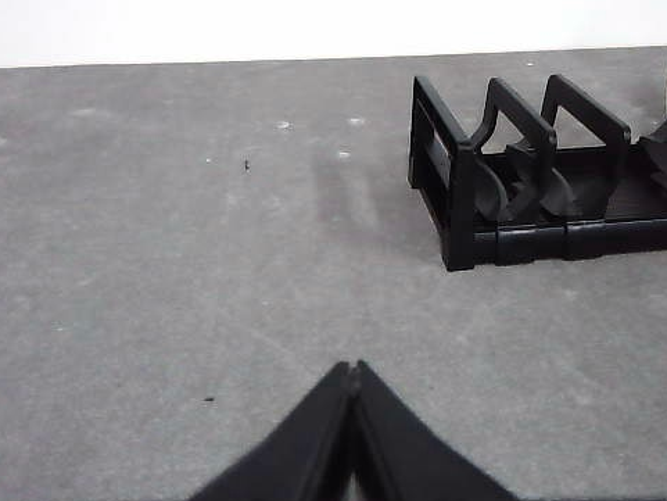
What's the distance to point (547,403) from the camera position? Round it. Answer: Looks like 28 centimetres.
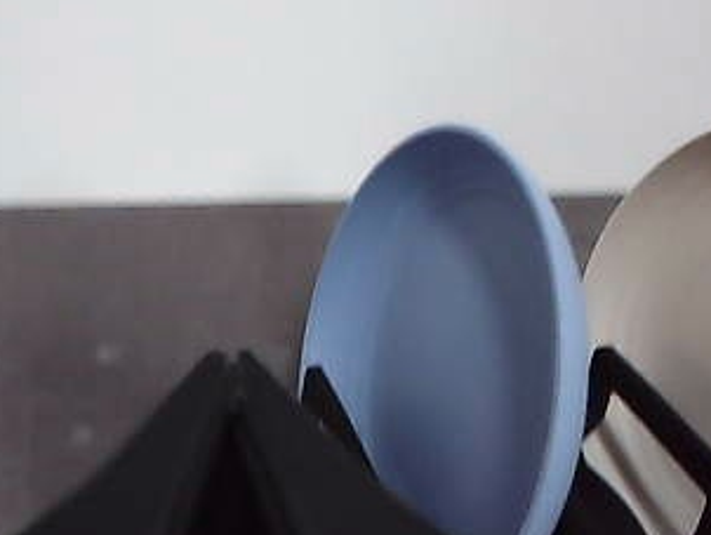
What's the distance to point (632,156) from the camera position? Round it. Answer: Looks like 87 centimetres.
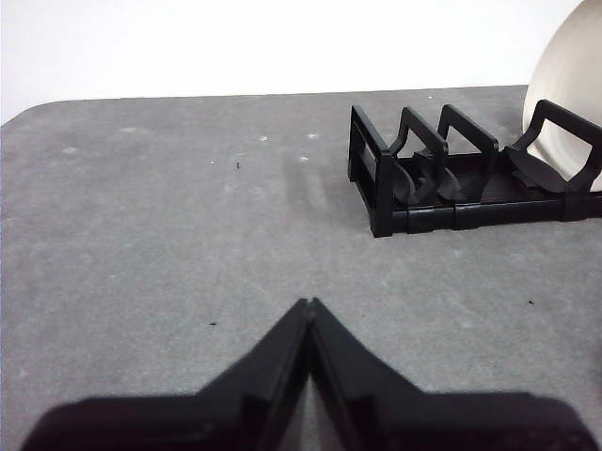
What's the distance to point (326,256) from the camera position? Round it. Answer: Looks like 34 centimetres.
